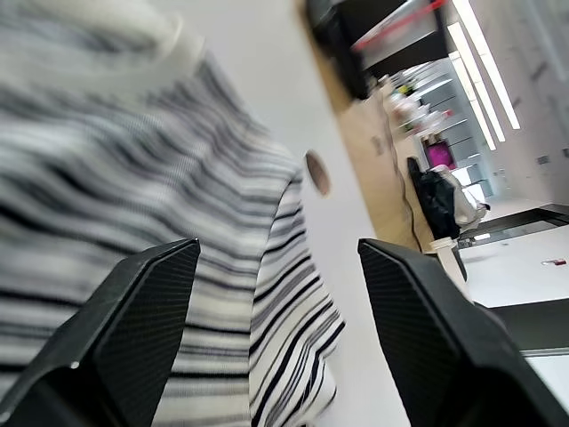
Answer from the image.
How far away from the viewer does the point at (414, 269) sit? 6.7 centimetres.
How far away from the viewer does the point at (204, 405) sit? 10.6 centimetres.
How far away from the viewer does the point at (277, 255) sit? 17.3 centimetres.
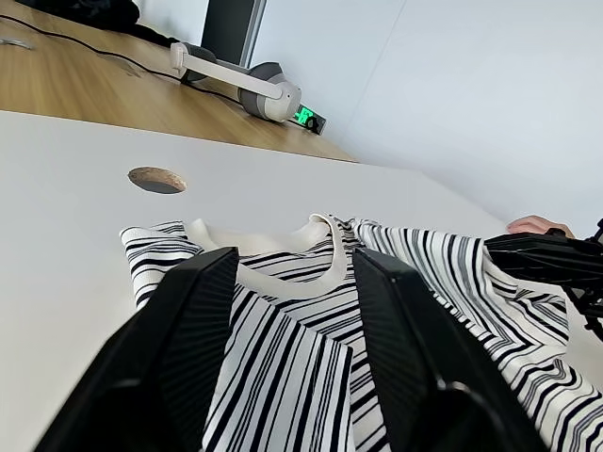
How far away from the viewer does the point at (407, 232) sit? 26.0 centimetres.
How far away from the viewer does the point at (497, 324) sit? 23.1 centimetres.
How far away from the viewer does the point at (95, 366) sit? 5.4 centimetres.
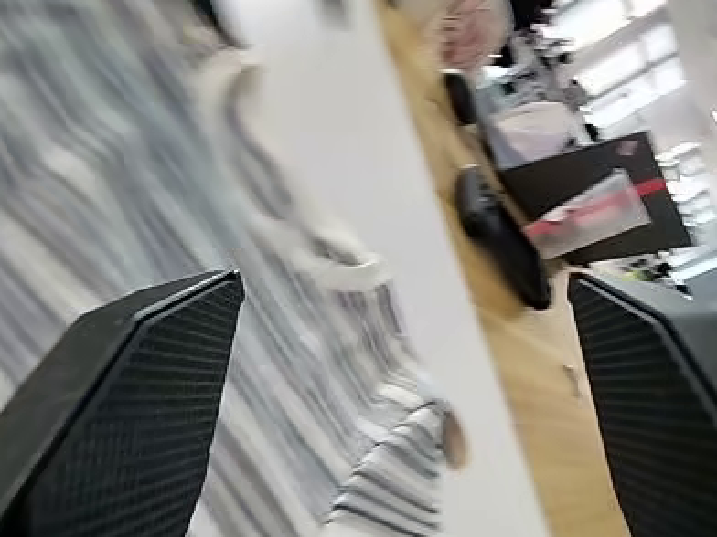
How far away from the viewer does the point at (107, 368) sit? 6.7 centimetres.
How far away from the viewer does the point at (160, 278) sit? 23.0 centimetres.
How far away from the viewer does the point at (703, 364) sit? 6.0 centimetres.
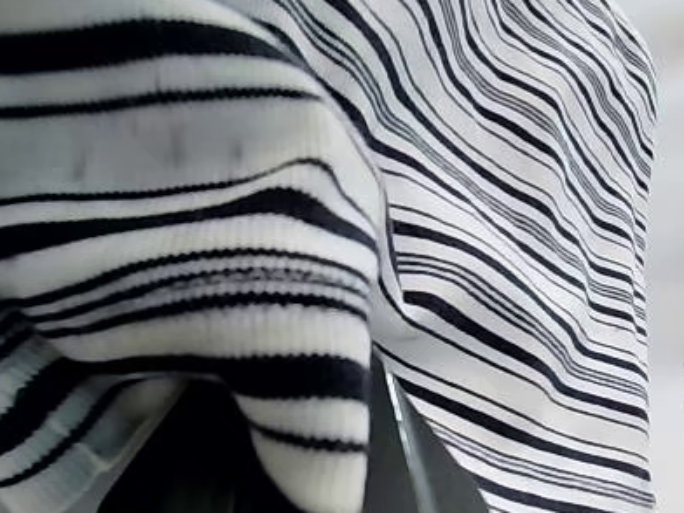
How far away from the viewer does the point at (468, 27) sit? 16.1 centimetres.
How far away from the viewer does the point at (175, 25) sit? 6.5 centimetres.
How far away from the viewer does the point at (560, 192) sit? 19.1 centimetres.
